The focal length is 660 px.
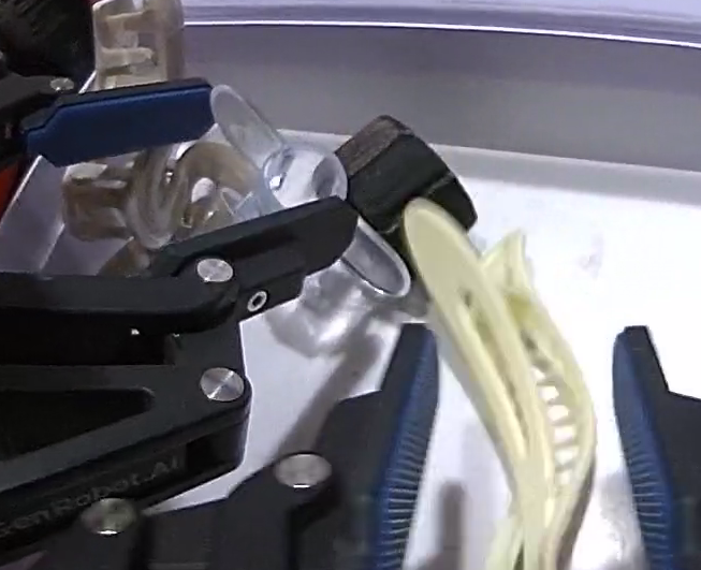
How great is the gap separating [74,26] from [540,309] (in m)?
0.285

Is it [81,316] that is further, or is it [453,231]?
[453,231]

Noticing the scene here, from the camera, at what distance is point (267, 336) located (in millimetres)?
210

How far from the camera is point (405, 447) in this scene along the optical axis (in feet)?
0.321

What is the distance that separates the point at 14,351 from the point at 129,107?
8.3cm

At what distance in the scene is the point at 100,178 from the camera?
18.8 cm

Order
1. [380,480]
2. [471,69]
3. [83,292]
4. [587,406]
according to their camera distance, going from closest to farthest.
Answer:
[380,480]
[83,292]
[587,406]
[471,69]

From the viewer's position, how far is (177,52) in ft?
0.629

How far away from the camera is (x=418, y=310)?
7.70 inches

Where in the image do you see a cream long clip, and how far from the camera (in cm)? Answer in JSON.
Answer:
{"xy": [539, 424], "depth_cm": 14.7}

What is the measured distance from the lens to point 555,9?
15.5 centimetres

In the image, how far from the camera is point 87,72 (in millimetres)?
325

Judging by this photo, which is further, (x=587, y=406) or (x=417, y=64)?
(x=417, y=64)

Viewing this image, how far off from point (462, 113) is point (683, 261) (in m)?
0.082

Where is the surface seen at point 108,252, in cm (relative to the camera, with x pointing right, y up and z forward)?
(-9.2, 0.9, 23.8)

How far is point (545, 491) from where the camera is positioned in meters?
0.143

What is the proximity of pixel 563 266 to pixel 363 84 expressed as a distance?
0.279 feet

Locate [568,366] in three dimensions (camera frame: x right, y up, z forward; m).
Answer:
(0.052, -0.021, 0.156)

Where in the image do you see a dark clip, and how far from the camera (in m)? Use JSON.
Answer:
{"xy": [399, 177], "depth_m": 0.172}
